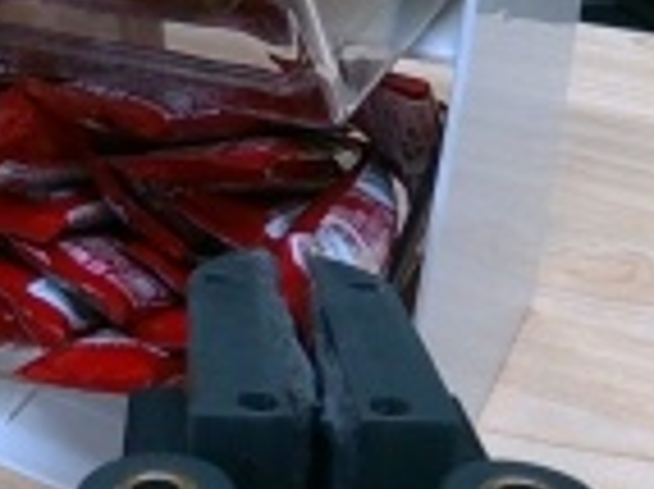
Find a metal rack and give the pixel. Not visible.
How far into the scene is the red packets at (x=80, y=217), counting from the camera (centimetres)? About 18.1 cm.
